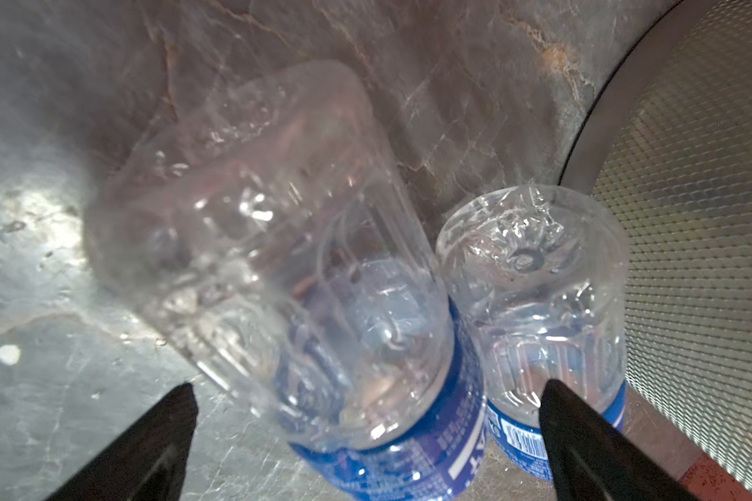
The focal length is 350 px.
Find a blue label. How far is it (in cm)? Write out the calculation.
Position in the image: (404, 475)
Edge pixels: (346, 492), (482, 387)
Apparent size = √((482 - 346)² + (492 - 387)²) = 172 px
Actual size ≈ 4.7 cm
Depth = focal length × actual size / apparent size = 350 × 4.7 / 172 = 9.6 cm
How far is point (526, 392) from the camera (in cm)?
13.1
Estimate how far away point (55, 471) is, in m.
0.12
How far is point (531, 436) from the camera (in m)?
0.14
